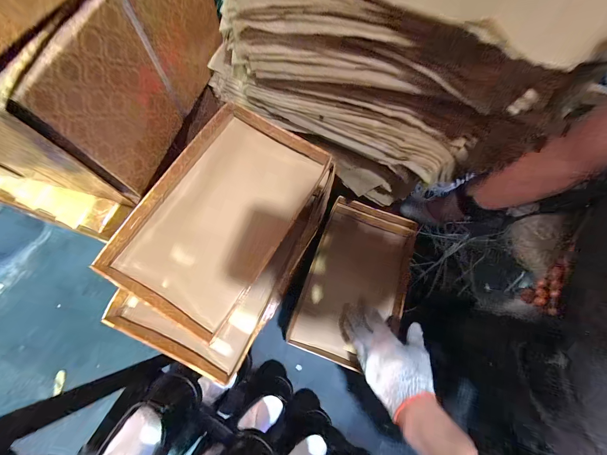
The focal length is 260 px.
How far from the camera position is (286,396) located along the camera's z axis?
27.61 inches

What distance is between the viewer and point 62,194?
42.7 centimetres

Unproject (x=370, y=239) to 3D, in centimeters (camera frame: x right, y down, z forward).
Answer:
(16.7, 3.1, 63.9)

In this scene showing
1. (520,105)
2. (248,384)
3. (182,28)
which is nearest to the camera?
(520,105)

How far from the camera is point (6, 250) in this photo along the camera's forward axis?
30.57 inches

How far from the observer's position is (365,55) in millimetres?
319

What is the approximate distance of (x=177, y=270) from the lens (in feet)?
1.266

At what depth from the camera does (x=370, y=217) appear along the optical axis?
25.17 inches

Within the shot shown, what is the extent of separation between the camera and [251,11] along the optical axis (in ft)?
1.074

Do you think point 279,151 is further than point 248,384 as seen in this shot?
No

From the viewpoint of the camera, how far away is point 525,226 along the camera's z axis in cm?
47.4

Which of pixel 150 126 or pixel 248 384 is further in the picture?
pixel 248 384

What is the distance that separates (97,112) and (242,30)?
0.214 metres

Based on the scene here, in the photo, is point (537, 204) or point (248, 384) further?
point (248, 384)

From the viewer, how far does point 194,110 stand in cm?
51.8

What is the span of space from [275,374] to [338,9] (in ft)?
2.615

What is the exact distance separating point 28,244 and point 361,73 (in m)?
1.082

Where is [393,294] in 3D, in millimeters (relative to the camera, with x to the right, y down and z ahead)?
(209, 156, 595)

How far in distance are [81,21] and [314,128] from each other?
30.6 cm

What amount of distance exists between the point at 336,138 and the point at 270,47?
0.164 m

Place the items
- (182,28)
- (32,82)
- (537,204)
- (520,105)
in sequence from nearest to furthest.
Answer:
(32,82)
(520,105)
(182,28)
(537,204)

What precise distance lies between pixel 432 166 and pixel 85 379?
1.002 m

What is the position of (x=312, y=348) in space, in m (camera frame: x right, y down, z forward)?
(0.018, 0.245, 0.519)
